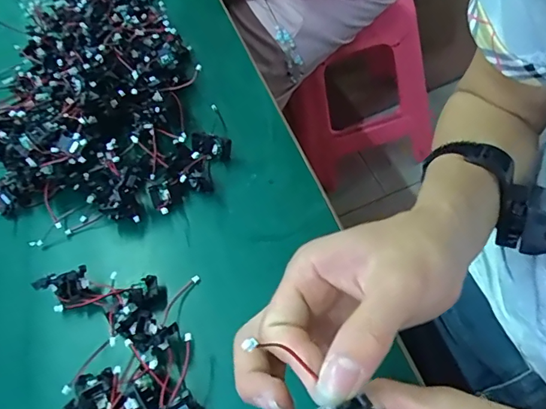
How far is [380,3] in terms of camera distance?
905mm

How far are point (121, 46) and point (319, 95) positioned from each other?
0.706 metres

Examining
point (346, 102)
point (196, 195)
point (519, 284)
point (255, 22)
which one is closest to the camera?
point (519, 284)

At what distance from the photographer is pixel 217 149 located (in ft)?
1.399

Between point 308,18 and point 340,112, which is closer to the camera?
point 308,18

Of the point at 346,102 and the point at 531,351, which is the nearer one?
the point at 531,351

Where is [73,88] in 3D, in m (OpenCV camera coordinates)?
(-0.184, -0.108, 0.453)

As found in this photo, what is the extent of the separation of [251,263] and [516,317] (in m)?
0.224

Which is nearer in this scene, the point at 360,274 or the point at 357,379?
the point at 357,379

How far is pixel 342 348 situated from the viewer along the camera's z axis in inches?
7.75

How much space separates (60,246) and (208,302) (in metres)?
0.154

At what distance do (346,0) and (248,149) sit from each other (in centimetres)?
55.8

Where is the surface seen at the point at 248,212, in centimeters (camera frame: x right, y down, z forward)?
(-2.0, 0.7, 39.8)

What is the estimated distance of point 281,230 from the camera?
0.382 m

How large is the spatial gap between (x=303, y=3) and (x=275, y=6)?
2.40 inches

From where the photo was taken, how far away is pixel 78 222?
42.3 cm

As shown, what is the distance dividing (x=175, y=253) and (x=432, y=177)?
0.209 meters

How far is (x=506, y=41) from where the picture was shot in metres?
0.311

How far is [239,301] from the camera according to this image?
353 millimetres

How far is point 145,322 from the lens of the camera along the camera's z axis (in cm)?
33.0

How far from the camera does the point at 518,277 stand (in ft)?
1.219

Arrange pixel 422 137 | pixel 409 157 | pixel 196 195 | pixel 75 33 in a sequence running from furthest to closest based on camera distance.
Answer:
pixel 409 157 → pixel 422 137 → pixel 75 33 → pixel 196 195

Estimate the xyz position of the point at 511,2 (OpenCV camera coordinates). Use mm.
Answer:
(153, -130, 293)
